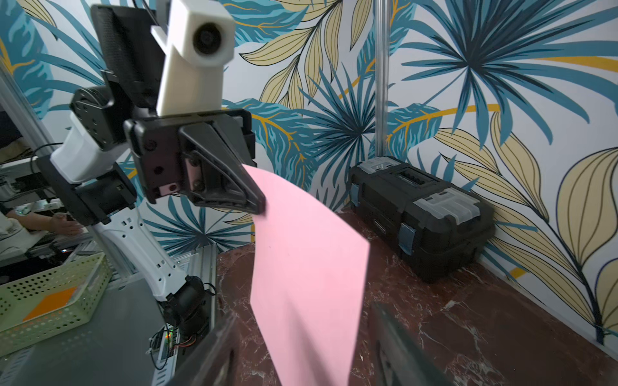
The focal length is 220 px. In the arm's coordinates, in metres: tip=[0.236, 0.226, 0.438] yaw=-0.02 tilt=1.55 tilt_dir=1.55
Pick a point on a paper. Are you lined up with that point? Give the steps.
Paper: at (293, 317)
Going straight down, the gripper lands at: (310, 343)
Error right in the image ≈ -0.010 m
Error up in the image ≈ 0.018 m
Image right, in the arm's axes = (cos(yaw), sin(yaw)) = (cos(-0.02), sin(-0.02)) = (1.000, -0.020)
Image up, in the arm's axes = (-sin(yaw), cos(yaw)) = (0.020, 1.000)
Move = error right × image right + error up × image up = -0.010 × (1.000, -0.020) + 0.018 × (0.020, 1.000) = (-0.010, 0.018) m
New position = tip + move = (0.236, 0.226) + (-0.010, 0.018) = (0.226, 0.244) m
Distance to move = √((-0.010)² + 0.018²) = 0.021 m
Lined up (within 0.02 m)? 0.021 ≥ 0.02, so no
